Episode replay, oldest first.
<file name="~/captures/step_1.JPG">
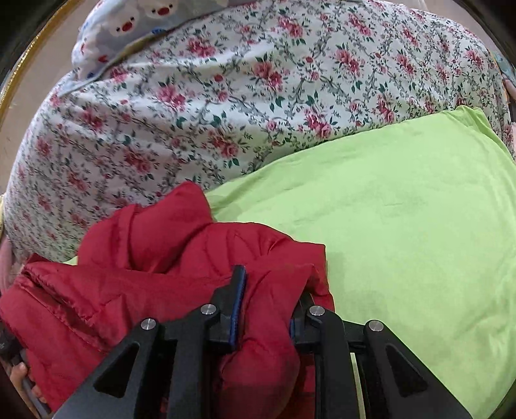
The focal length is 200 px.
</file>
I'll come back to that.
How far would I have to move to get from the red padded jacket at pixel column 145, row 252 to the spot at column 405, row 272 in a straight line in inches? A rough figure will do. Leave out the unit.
11
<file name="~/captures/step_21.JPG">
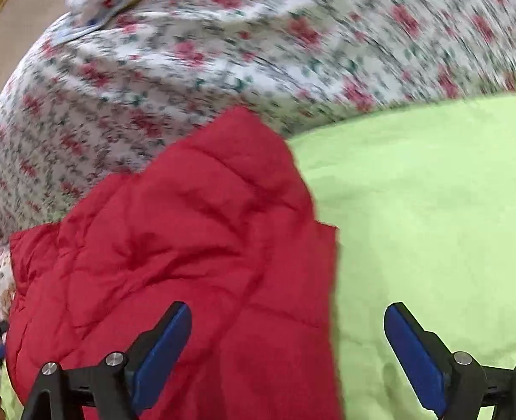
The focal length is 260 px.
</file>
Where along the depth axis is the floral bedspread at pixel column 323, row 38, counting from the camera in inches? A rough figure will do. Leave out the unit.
11
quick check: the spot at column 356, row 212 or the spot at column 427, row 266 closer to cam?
spot at column 427, row 266
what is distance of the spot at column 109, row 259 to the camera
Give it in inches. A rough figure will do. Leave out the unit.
7
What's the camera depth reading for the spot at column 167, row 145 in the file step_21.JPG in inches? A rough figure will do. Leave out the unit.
14
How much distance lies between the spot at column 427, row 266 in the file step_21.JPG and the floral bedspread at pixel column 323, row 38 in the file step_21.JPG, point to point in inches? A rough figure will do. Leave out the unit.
11
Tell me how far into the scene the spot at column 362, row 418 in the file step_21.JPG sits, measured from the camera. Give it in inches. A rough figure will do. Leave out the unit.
5
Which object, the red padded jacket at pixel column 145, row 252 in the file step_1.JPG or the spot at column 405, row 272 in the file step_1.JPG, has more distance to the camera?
red padded jacket at pixel column 145, row 252 in the file step_1.JPG
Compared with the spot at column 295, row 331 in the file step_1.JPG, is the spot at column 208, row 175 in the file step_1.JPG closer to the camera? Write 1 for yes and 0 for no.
0
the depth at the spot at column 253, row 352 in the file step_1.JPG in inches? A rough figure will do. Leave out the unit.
3
